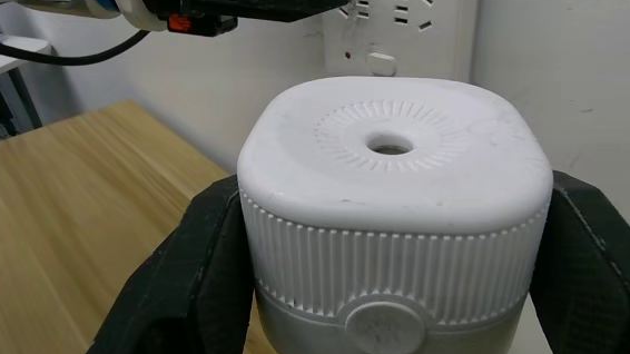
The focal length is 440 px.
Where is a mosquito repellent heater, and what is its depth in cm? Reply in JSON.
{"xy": [392, 202], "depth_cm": 6.5}
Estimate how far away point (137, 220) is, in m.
0.435
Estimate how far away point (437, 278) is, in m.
0.067
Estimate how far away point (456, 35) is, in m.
0.229
